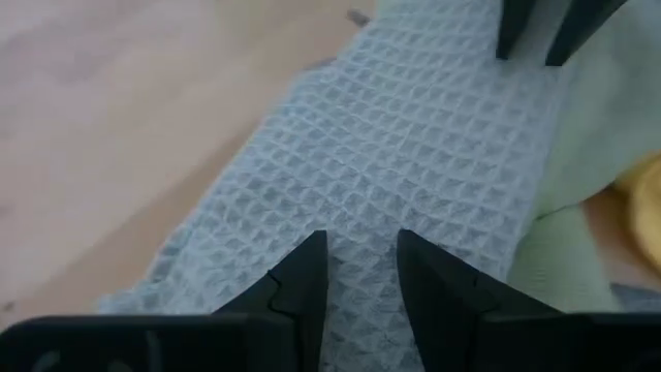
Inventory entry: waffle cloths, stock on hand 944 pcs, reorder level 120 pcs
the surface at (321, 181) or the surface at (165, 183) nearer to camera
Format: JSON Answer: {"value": "surface at (321, 181)"}
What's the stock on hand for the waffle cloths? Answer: Stock on hand is 944 pcs.
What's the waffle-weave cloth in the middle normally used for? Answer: It's normally used for drying or wiping things.
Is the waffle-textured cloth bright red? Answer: No, it's a pale grey-blue.
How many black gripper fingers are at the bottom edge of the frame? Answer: There are two black fingers at the bottom edge.
